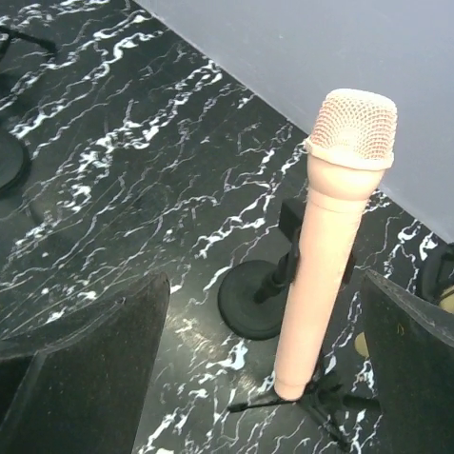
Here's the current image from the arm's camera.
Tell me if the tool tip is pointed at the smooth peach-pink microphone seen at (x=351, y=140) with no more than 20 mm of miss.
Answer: no
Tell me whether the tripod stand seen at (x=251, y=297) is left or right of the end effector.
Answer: left
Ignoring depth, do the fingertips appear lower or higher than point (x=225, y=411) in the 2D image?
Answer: higher
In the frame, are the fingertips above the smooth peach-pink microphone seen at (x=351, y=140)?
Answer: no
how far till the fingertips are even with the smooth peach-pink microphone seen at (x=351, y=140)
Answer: 7.6 cm
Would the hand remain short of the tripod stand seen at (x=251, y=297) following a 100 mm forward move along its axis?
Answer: yes
